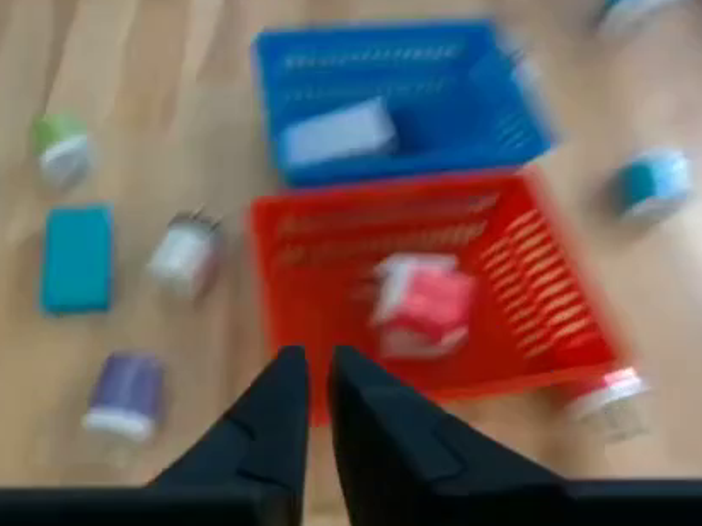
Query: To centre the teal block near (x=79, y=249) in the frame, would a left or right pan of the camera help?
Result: Left.
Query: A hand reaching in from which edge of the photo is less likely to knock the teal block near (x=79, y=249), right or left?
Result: Right.
